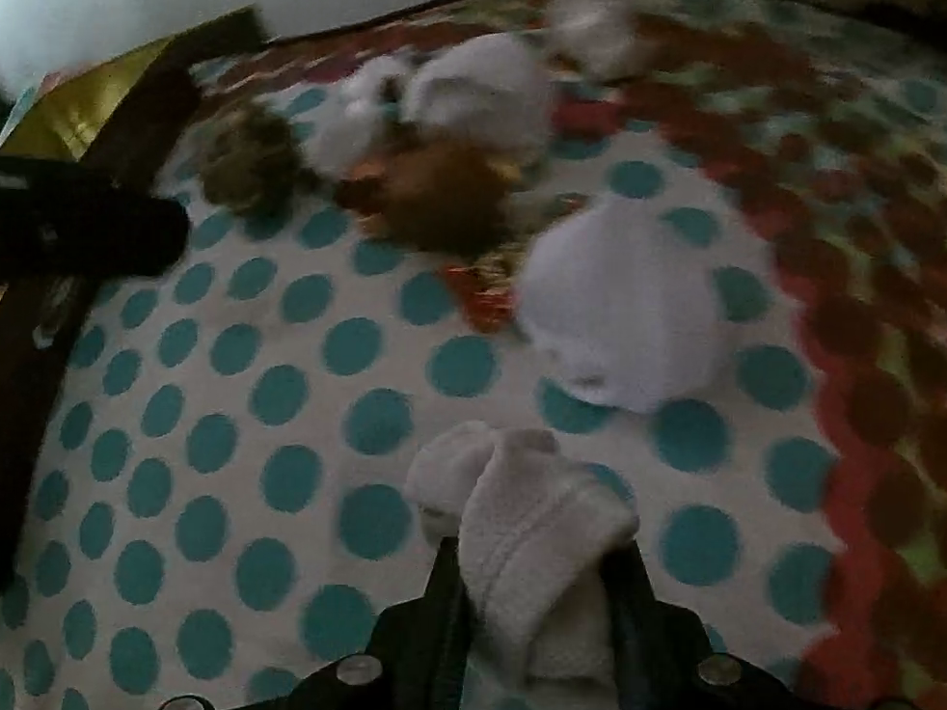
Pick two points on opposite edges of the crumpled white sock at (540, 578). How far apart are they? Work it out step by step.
Actual size ≈ 3.1 cm
Opposite edges: (474, 610), (634, 534)
Apparent size = √((634 − 474)² + (610 − 534)²) = 177 px
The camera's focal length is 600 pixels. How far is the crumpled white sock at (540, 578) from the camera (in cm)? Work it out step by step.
Depth = focal length × actual size / apparent size = 600 × 3.1 / 177 = 10.5 cm
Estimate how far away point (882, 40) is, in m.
0.275
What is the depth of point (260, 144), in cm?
21.3
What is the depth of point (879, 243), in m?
0.203
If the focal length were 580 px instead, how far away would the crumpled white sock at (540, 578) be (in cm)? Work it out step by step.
Depth = focal length × actual size / apparent size = 580 × 3.1 / 177 = 10.2 cm
